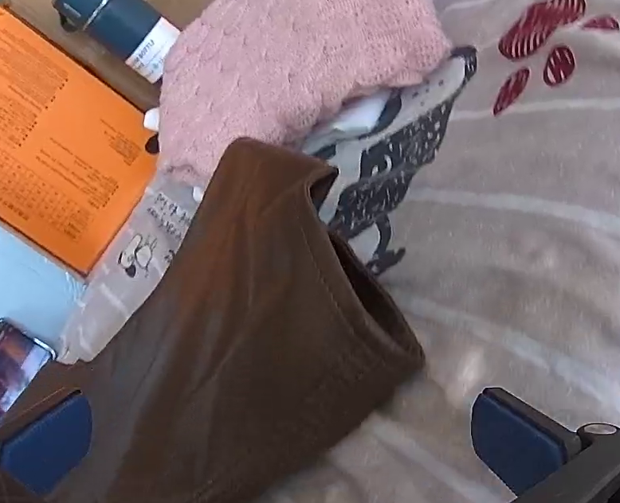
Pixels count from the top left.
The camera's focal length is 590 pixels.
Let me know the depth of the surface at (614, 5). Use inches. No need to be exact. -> 8 in, roughly.
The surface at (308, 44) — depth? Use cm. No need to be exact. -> 31 cm, roughly.
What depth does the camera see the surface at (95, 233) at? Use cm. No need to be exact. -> Depth: 67 cm.
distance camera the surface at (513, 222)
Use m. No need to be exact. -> 0.19 m from the camera.
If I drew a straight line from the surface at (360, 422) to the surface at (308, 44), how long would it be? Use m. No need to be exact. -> Straight line: 0.21 m.
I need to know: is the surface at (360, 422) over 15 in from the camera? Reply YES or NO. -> NO.
